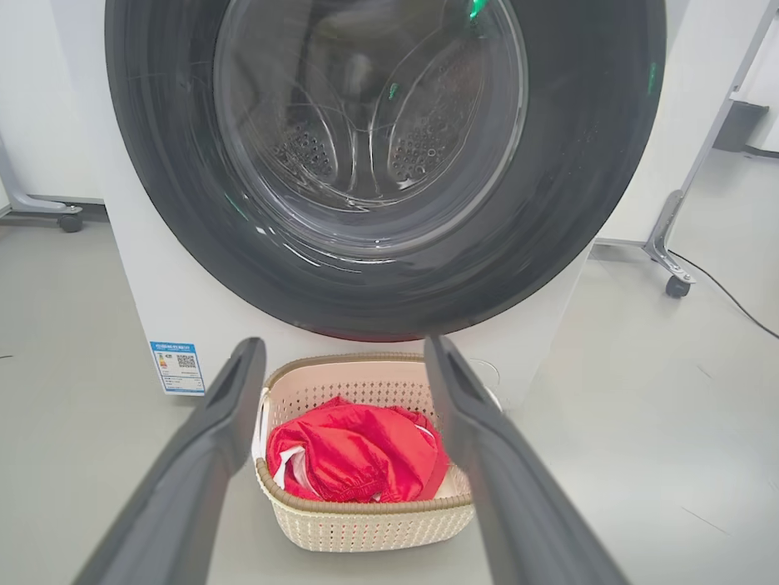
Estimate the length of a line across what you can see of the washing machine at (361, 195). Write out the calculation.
Actual span ≈ 51.1 cm
Edge pixels: (104, 195), (621, 195)
Span in pixels = 621 − 104 = 517 px
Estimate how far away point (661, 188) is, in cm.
97.1
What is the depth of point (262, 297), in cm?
48.4
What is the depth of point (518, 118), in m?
0.368
